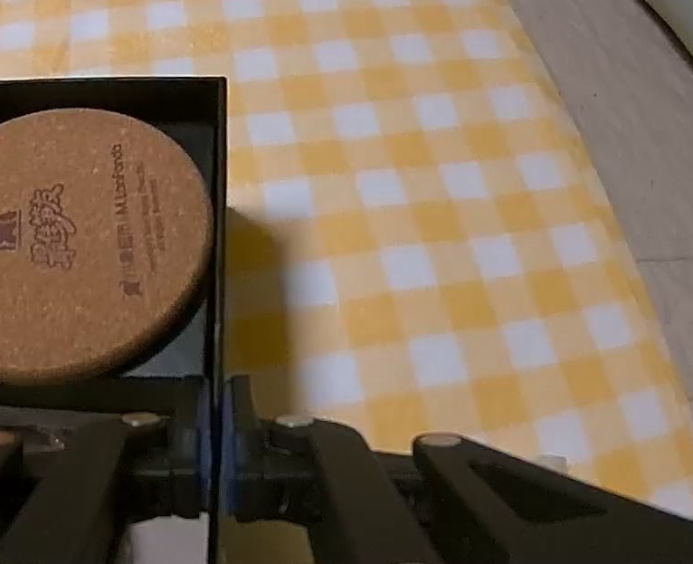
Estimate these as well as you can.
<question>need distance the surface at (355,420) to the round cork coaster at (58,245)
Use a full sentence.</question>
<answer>distance from the surface at (355,420) to the round cork coaster at (58,245) is roughly 113 mm</answer>
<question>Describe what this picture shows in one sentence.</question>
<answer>A dark gripper has its jaws on either side of the wall of an open black box containing a round cork piece, on a table covered with a yellow and white checked cloth.</answer>
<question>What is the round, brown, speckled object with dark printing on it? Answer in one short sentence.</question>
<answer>It looks like a cork coaster or lid.</answer>
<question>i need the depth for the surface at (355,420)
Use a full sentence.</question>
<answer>The surface at (355,420) appears at a camera distance of 226 mm.</answer>
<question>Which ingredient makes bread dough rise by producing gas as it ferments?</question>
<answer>Yeast</answer>
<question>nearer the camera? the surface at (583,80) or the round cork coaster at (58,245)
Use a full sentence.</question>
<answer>Of the surface at (583,80) and the round cork coaster at (58,245), the one in front from the camera's view is the round cork coaster at (58,245).</answer>
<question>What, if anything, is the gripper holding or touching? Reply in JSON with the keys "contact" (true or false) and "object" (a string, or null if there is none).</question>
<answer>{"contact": true, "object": "side wall of the black box"}</answer>
